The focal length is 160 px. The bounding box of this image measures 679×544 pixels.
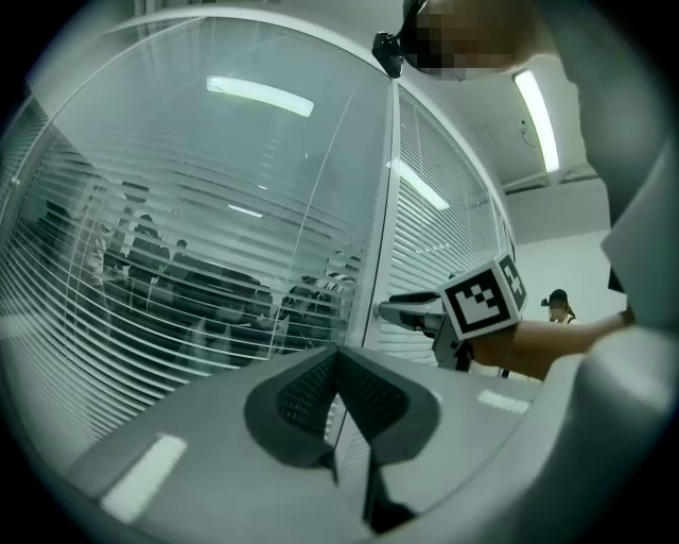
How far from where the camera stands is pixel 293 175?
25.4 cm

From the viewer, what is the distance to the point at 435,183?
1.495ft

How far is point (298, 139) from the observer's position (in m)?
0.261

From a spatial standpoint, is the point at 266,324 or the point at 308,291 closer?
the point at 266,324

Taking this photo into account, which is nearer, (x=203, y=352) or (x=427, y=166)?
(x=203, y=352)

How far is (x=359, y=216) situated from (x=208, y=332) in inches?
12.77

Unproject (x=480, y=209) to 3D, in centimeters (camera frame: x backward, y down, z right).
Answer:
(-63.7, -31.5, 71.5)

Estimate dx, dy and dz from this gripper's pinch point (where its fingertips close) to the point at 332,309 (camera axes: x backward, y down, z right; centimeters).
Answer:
(-16.3, 1.3, -2.1)

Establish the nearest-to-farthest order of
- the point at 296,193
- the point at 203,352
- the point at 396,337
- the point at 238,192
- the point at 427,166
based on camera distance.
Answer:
1. the point at 203,352
2. the point at 238,192
3. the point at 296,193
4. the point at 396,337
5. the point at 427,166

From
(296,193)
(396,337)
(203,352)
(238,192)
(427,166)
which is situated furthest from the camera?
(427,166)

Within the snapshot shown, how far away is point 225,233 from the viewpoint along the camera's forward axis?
0.661 ft

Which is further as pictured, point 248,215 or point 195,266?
point 248,215

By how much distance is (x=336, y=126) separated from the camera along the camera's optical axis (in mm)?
303

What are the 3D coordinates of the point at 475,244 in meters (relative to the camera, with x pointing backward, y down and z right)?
(-0.556, -0.112, 0.574)

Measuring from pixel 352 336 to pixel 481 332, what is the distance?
8.13 inches

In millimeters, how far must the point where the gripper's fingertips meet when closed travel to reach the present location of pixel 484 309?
130

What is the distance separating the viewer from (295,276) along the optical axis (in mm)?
247

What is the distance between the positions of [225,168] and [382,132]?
0.423m

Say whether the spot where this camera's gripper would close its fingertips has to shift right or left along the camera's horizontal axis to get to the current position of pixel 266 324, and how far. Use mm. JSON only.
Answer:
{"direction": "left", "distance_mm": 118}

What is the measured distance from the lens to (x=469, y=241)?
1.730 feet

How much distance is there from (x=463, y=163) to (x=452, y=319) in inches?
37.70

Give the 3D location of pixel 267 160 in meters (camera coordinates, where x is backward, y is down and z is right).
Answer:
(-0.234, -0.193, -0.126)

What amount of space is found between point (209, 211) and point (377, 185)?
13.15 inches

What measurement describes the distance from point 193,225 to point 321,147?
279mm

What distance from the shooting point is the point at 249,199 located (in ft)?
0.721

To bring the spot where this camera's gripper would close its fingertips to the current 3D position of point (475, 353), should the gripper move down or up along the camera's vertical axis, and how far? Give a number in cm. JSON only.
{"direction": "down", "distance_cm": 4.2}

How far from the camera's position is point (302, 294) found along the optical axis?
251mm
